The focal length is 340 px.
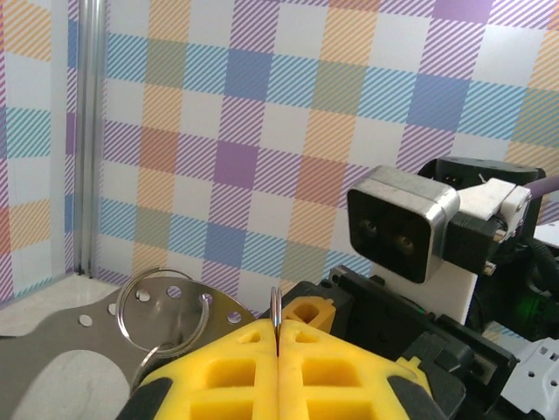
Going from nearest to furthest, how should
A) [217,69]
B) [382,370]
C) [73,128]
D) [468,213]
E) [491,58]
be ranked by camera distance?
[382,370], [468,213], [491,58], [217,69], [73,128]

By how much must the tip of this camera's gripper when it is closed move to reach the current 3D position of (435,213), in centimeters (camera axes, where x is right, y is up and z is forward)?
(6.0, 3.4, 3.7)

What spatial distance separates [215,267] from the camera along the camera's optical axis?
762mm

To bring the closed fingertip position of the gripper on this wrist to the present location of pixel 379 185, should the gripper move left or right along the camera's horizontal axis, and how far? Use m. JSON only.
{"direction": "right", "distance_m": 0.044}

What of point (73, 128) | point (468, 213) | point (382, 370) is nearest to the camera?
point (382, 370)

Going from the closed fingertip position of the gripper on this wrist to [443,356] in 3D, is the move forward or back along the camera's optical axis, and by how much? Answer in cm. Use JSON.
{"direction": "forward", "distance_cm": 4.6}

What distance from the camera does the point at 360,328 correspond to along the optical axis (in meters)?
0.180

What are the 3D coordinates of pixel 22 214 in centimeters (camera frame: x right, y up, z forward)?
(-48.1, -0.7, 64.7)

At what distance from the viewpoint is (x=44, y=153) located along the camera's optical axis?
26.35 inches

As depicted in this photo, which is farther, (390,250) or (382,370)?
(390,250)

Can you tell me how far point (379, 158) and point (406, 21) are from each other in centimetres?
23.8

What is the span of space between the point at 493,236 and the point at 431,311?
0.059m

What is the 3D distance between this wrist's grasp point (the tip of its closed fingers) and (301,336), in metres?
0.013

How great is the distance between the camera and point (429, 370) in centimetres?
13.4

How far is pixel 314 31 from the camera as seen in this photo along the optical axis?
62.3cm

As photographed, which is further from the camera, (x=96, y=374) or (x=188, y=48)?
(x=188, y=48)

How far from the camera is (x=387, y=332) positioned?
16.9 cm

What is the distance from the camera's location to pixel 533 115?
0.577 meters

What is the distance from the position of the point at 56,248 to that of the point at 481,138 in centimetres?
88.2

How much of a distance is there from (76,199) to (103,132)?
0.162 meters

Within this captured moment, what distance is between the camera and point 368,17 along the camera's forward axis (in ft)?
1.969

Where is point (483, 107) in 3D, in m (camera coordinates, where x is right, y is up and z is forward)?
(0.362, 0.180, 0.589)

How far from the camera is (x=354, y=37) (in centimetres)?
61.1

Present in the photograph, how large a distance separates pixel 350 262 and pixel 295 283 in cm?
12.4

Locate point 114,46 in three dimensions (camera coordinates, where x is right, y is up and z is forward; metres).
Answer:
(-0.335, 0.344, 0.712)

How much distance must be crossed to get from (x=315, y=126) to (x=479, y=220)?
0.549m

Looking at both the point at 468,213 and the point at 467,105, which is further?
the point at 467,105
